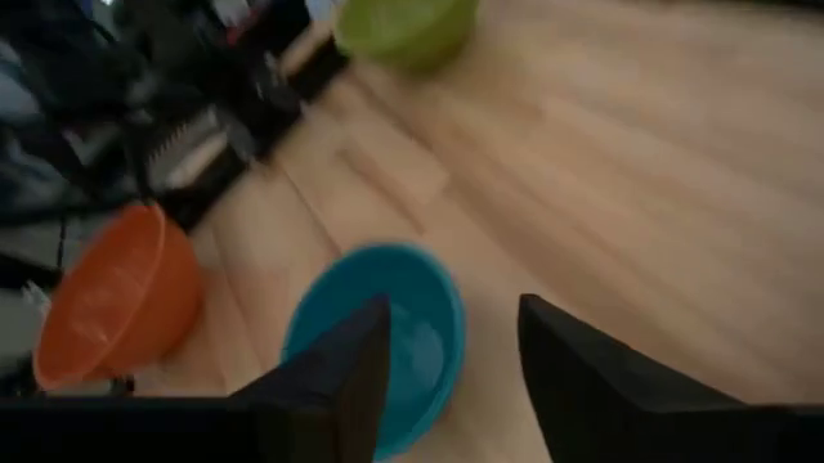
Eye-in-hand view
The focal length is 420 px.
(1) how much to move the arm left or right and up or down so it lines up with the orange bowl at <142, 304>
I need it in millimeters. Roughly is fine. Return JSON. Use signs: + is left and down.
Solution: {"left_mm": 280, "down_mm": 154}
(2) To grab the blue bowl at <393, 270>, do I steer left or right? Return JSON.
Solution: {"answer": "left"}
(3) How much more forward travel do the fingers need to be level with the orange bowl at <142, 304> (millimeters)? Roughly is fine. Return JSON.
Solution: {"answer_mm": 263}
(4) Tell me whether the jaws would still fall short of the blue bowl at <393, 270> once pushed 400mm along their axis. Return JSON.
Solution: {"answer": false}
